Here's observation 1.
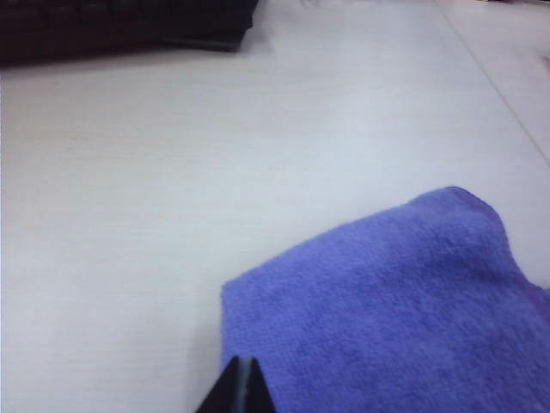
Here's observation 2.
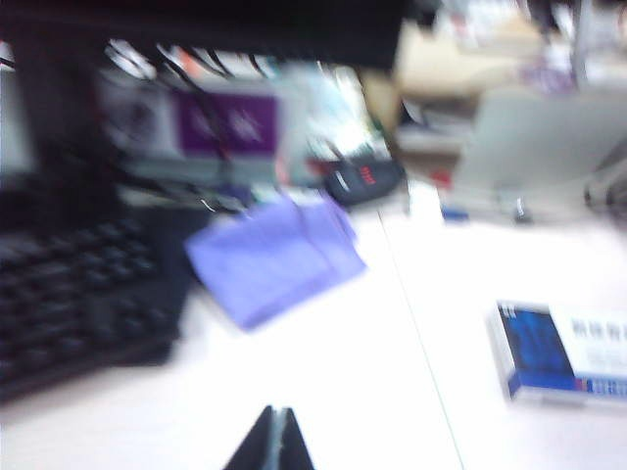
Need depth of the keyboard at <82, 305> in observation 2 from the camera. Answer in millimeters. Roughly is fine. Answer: 372
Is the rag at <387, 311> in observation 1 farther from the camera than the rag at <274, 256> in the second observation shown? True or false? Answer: False.
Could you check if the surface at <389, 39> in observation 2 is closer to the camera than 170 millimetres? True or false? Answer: False.
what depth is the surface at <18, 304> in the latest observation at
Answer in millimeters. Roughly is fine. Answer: 364
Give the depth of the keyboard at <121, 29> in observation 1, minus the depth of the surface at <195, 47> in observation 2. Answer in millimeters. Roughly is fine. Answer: 51
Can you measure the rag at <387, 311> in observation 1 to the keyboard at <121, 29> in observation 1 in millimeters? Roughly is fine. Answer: 301
